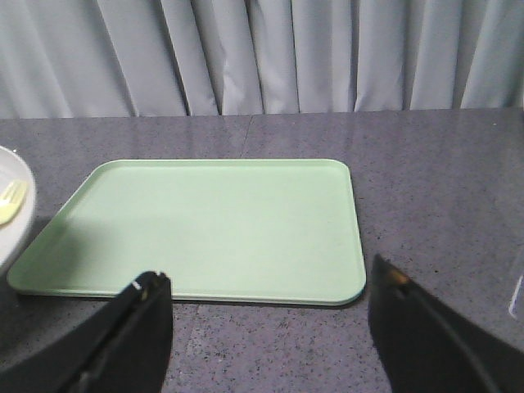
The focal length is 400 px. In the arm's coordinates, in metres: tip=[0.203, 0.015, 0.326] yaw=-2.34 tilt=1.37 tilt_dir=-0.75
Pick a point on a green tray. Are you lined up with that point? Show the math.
Green tray: pixel (237, 229)
Spot straight below the gripper: below the picture
Gap right in the picture ~ -0.053 m
Gap up in the picture ~ 0.299 m
Picture right, in the arm's axes = (cos(yaw), sin(yaw)) = (cos(-2.34), sin(-2.34)) = (-0.696, -0.718)
Picture up, in the arm's axes = (-sin(yaw), cos(yaw)) = (0.718, -0.696)
Move = gap right * picture right + gap up * picture up = -0.053 * (-0.696, -0.718) + 0.299 * (0.718, -0.696) = (0.252, -0.170) m
Goal = tip + move = (0.203, 0.015) + (0.252, -0.170) = (0.455, -0.155) m
Length of the move = sqrt(0.252**2 + (-0.170)**2) = 0.304 m
Lined up (within 0.02 m)? 0.304 >= 0.02, so no
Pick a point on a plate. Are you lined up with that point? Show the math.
Plate: pixel (13, 167)
Spot straight below the gripper: below the picture
Gap right in the picture ~ -0.266 m
Gap up in the picture ~ 0.279 m
Picture right, in the arm's axes = (cos(yaw), sin(yaw)) = (cos(-2.34), sin(-2.34)) = (-0.696, -0.718)
Picture up, in the arm's axes = (-sin(yaw), cos(yaw)) = (0.718, -0.696)
Move = gap right * picture right + gap up * picture up = -0.266 * (-0.696, -0.718) + 0.279 * (0.718, -0.696) = (0.385, -0.003) m
Goal = tip + move = (0.203, 0.015) + (0.385, -0.003) = (0.588, 0.012) m
Length of the move = sqrt(0.385**2 + (-0.003)**2) = 0.385 m
Lined up (within 0.02 m)? 0.385 >= 0.02, so no
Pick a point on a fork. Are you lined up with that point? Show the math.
Fork: pixel (13, 198)
Spot straight below the gripper: below the picture
Gap right in the picture ~ -0.258 m
Gap up in the picture ~ 0.248 m
Picture right, in the arm's axes = (cos(yaw), sin(yaw)) = (cos(-2.34), sin(-2.34)) = (-0.696, -0.718)
Picture up, in the arm's axes = (-sin(yaw), cos(yaw)) = (0.718, -0.696)
Move = gap right * picture right + gap up * picture up = -0.258 * (-0.696, -0.718) + 0.248 * (0.718, -0.696) = (0.358, 0.013) m
Goal = tip + move = (0.203, 0.015) + (0.358, 0.013) = (0.561, 0.028) m
Length of the move = sqrt(0.358**2 + 0.013**2) = 0.358 m
Lined up (within 0.02 m)? 0.358 >= 0.02, so no
